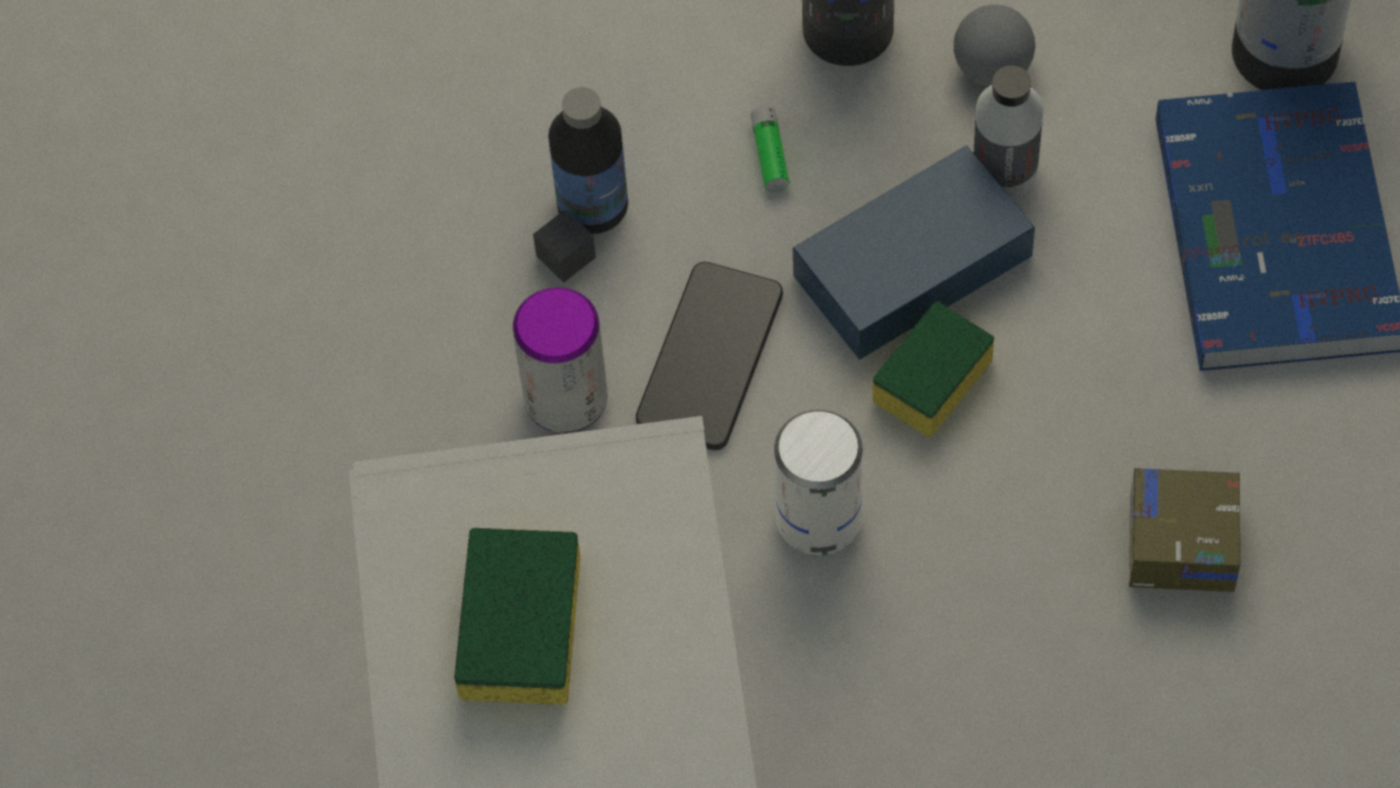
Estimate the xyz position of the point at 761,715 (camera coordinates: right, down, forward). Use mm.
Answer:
(46, 241, 2744)

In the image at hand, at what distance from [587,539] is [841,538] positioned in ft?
1.78

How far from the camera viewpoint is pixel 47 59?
3.05 meters

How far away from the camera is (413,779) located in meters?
2.20

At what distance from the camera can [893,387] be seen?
282.9 cm

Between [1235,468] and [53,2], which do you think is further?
[53,2]

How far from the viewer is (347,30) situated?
3049 millimetres

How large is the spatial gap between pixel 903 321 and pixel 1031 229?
125 millimetres

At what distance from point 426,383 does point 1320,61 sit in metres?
0.76

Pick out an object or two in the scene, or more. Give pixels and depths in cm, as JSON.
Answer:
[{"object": "can", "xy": [560, 359], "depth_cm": 275.7}, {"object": "bottle", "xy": [1009, 130], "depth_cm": 287.0}]

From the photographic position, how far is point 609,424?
2.87m

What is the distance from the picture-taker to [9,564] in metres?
2.83

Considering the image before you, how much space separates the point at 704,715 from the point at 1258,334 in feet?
2.64

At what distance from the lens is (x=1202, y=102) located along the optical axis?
2953mm

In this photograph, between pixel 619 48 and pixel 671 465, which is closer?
pixel 671 465

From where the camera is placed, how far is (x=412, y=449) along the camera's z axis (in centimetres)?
286.1

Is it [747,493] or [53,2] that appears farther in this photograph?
[53,2]

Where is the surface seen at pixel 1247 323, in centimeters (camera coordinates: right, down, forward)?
(42.7, -5.5, 285.5)
